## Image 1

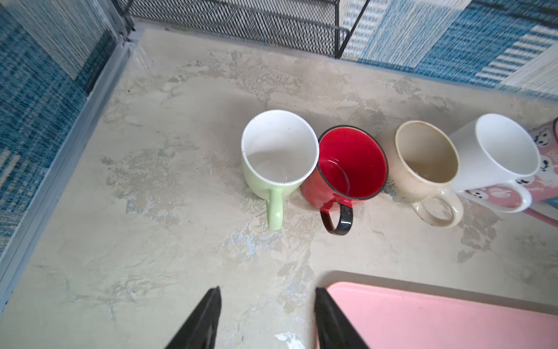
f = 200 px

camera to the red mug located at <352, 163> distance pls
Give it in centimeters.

Looks like 28.0cm.

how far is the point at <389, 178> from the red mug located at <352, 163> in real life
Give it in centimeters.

roughly 5.1cm

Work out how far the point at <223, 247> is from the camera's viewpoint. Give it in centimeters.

It's roughly 25.7cm from the lens.

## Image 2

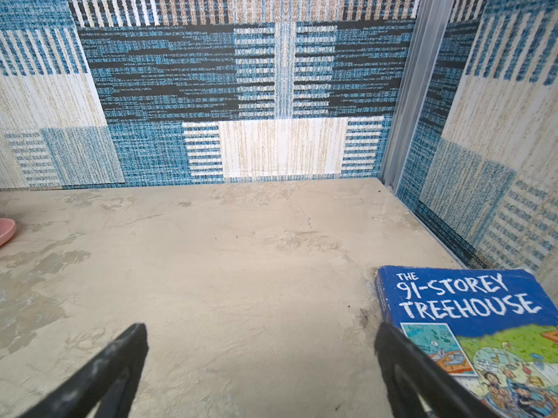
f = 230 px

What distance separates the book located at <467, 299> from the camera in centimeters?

Close to 22.6cm.

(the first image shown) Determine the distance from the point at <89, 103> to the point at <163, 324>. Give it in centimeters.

Looks like 37.3cm.

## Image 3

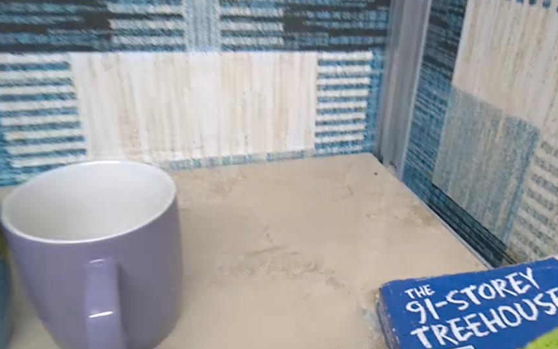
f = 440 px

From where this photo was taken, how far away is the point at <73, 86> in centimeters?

That's 47.2cm.

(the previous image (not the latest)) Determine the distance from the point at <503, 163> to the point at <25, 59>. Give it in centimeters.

Around 72.6cm, point to point.

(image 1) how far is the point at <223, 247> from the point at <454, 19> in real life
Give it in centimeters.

I'd say 54.3cm.

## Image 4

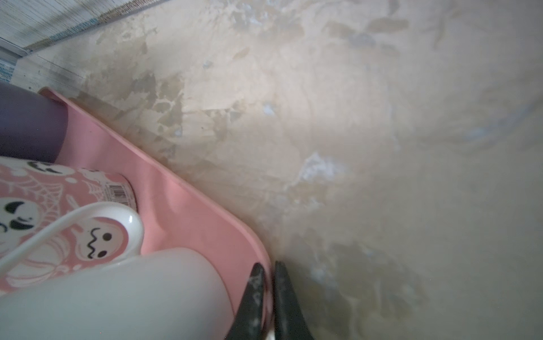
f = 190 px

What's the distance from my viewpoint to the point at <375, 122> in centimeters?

About 9.5cm.

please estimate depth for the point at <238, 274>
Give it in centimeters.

Somewhere near 10.3cm.

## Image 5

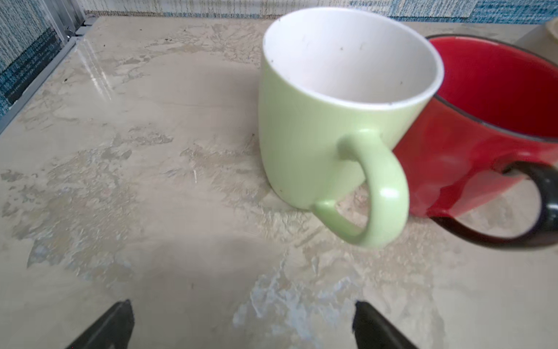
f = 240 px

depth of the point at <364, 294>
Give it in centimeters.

16.3cm, roughly.

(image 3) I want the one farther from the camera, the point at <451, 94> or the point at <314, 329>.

That's the point at <451, 94>.

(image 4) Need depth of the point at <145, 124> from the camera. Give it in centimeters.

16.7cm from the camera.

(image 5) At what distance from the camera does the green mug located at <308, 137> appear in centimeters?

The green mug located at <308, 137> sits about 11.3cm away.

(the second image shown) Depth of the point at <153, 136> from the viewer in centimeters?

That's 44.5cm.

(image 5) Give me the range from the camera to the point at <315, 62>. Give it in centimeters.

Roughly 15.7cm.

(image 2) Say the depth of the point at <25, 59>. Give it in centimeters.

Roughly 36.1cm.

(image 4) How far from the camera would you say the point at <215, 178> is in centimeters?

12.8cm, roughly.

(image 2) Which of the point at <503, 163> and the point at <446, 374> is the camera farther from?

The point at <503, 163>, it's more distant.

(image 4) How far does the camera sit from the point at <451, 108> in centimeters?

The depth is 8.4cm.

